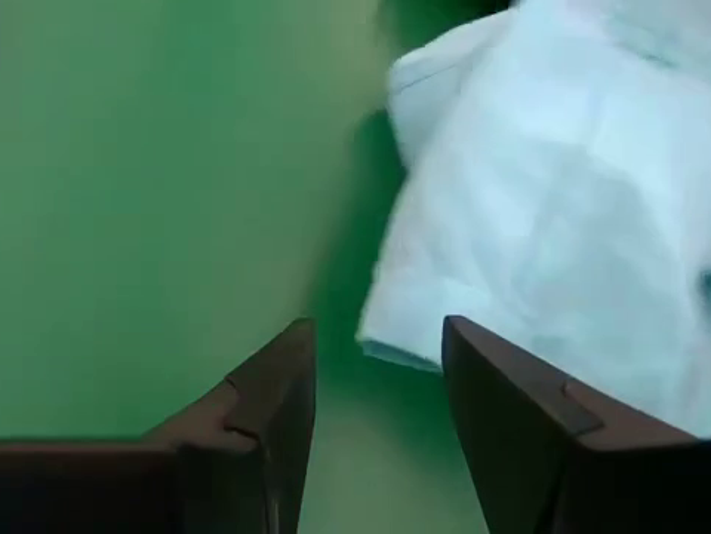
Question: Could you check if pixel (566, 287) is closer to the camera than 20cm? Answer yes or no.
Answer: Yes

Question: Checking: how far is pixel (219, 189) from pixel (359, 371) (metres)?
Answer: 0.098m

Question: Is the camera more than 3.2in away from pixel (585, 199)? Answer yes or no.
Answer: Yes

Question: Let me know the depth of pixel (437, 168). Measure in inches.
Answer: 5.8in

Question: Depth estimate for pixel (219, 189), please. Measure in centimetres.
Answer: 20.4cm

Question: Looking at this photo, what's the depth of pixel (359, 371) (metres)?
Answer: 0.199m

